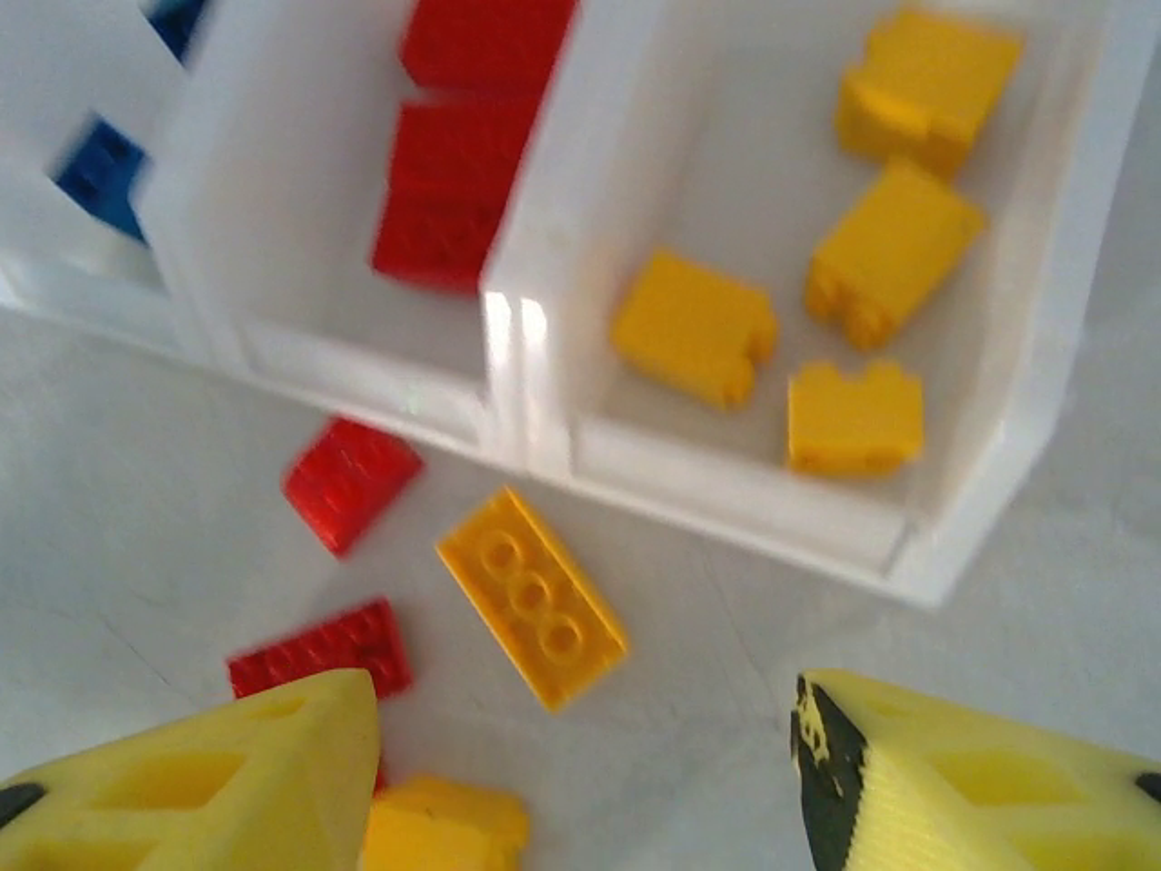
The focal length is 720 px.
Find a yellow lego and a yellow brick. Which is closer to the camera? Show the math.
Yellow lego: at (537, 603), depth ≈ 22.2 cm
Yellow brick: at (904, 236), depth ≈ 19.9 cm
Comparison: 19.9 < 22.2
Closer to the camera: yellow brick
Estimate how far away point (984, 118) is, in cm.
20.1
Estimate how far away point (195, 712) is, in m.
0.27
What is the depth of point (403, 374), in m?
0.22
